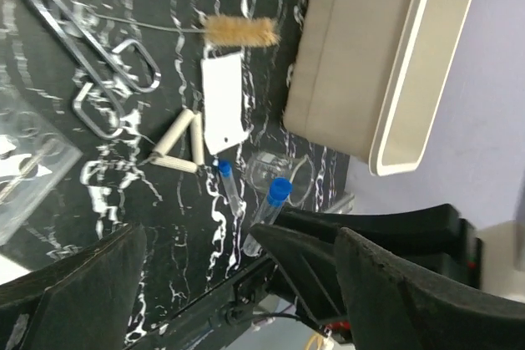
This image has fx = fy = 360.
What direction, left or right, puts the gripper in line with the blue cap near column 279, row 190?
Right
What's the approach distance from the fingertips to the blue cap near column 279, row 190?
Approx. 5.8 cm
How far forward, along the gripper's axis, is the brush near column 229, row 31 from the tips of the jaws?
Approx. 24.0 cm
